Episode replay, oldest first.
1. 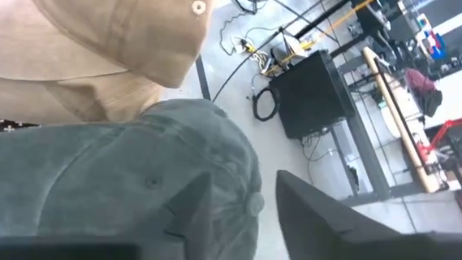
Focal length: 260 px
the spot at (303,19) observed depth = 353 cm
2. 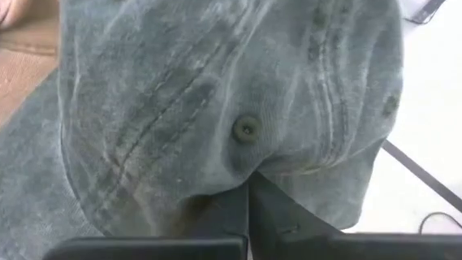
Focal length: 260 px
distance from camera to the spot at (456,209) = 134 cm
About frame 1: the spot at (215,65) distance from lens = 213 cm
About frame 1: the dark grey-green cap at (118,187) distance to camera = 14 cm
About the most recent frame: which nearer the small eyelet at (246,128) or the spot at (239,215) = the spot at (239,215)
